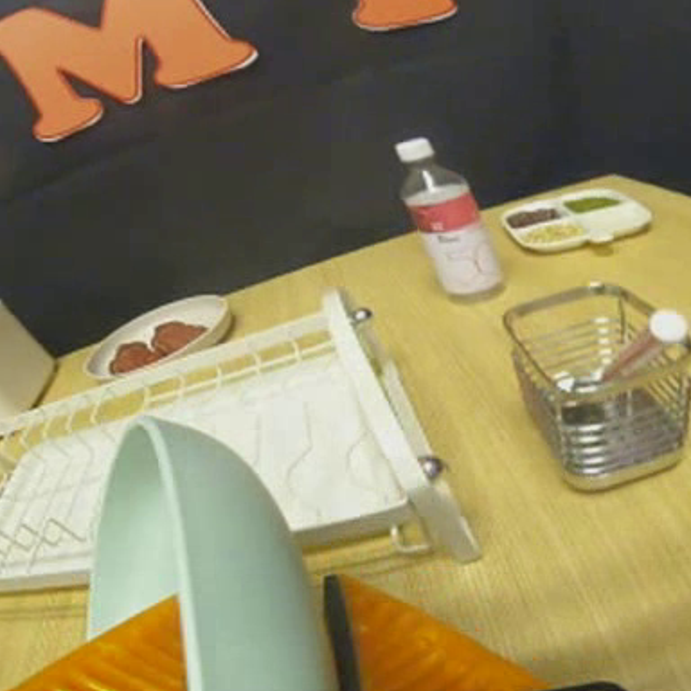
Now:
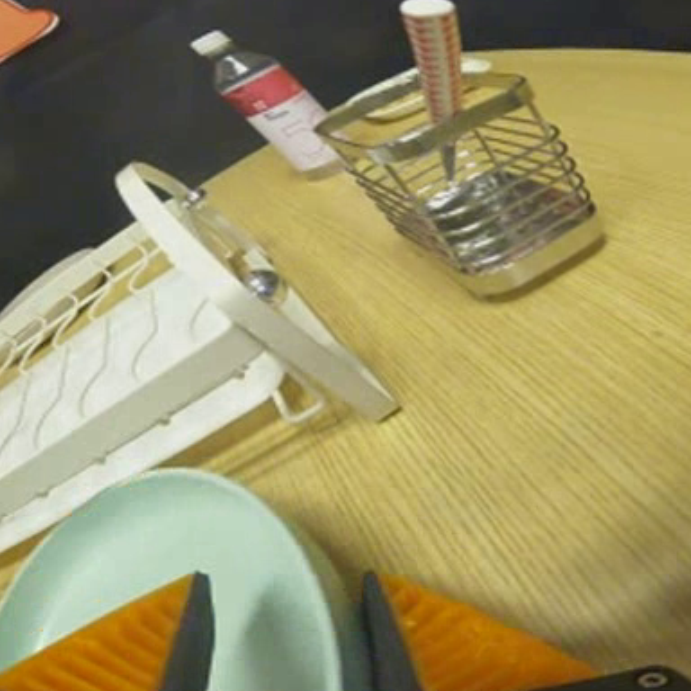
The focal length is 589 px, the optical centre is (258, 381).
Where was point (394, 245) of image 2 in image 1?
[515, 408]
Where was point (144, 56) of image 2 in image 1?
[329, 112]
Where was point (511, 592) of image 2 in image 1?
out of view
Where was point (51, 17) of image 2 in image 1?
[251, 50]
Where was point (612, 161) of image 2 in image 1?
out of view
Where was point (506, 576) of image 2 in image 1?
hidden
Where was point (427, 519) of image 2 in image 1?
hidden
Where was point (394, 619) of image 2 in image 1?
on the gripper
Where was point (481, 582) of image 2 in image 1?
out of view
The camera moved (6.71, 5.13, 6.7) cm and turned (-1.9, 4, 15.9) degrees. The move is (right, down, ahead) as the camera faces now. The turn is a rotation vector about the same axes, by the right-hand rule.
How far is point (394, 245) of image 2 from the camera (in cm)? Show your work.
Match in image 1: (515, 408)
Lens distortion: too large to triangulate
Estimated depth ≈ 31.3 cm
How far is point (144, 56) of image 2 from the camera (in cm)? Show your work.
Match in image 1: (329, 112)
Lens distortion: too large to triangulate
Estimated depth ≈ 63.8 cm
